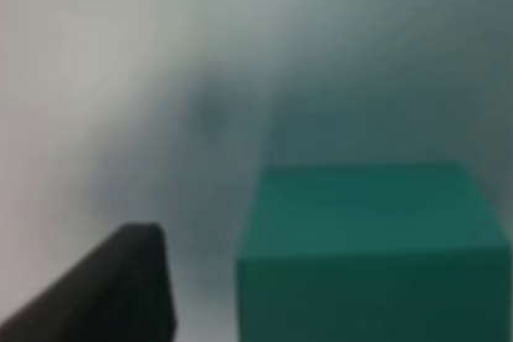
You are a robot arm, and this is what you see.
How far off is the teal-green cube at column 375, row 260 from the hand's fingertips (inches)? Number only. 0.6
